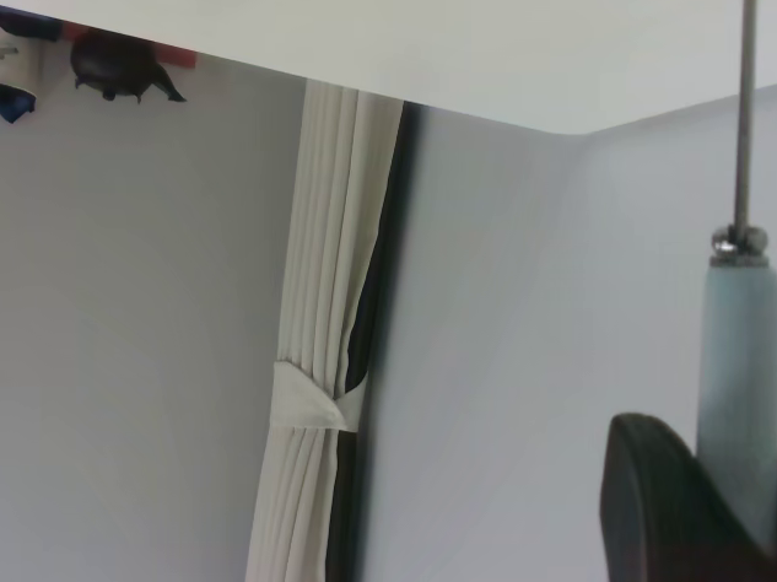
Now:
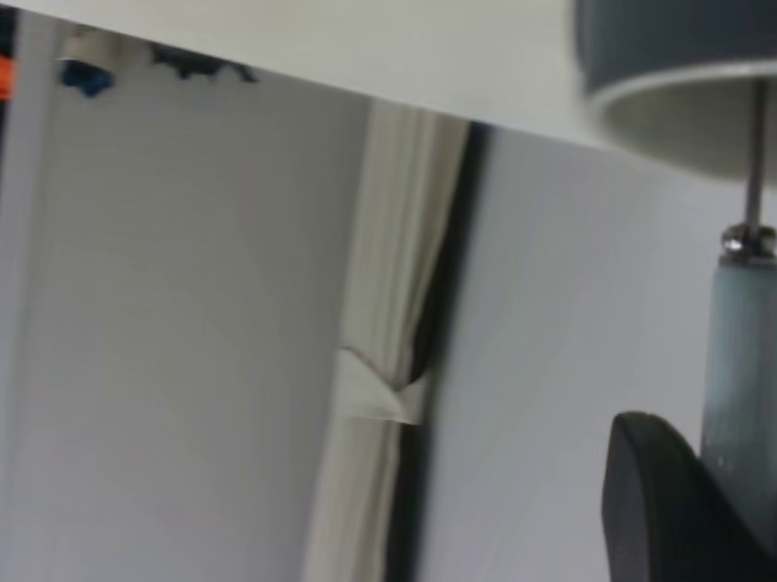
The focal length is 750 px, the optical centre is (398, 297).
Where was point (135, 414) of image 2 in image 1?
[63, 441]
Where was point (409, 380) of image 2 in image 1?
[347, 386]
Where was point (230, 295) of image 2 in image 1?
[160, 315]
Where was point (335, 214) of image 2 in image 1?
[266, 231]
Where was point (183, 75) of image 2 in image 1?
[108, 96]
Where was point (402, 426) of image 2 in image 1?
[339, 434]
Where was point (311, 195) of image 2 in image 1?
[241, 213]
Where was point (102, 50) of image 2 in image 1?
[24, 74]
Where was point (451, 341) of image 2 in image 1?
[387, 346]
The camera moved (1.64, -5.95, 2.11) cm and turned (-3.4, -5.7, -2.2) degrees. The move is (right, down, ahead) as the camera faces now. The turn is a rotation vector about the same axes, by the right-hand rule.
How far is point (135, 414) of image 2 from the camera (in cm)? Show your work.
In image 1: (63, 441)
Lens distortion: small
With the camera's turn undone = (63, 441) rotated by (3.4, 5.7, 2.2) degrees = (147, 380)
Shift in y = 380 - 414 = -34 px
Pixels from centre = 380 - 297 = 83 px
Depth = (focal length * move down - pixels from centre * move ahead) / shift = (750 * (-5.95) - 83 * 2.11) / (-34) = (-4462.5 - 175.13) / (-34) = -4637.63 / (-34) = 136.4 cm
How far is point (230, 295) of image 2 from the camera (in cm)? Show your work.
In image 1: (160, 315)
Lens distortion: small
With the camera's turn undone = (160, 315) rotated by (3.4, 5.7, 2.2) degrees = (240, 263)
Shift in y = 263 - 295 = -32 px
Pixels from centre = 263 - 297 = -34 px
Depth = (focal length * move down - pixels from centre * move ahead) / shift = (750 * (-5.95) - (-34) * 2.11) / (-32) = (-4462.5 - (-71.74)) / (-32) = -4390.76 / (-32) = 137.2 cm
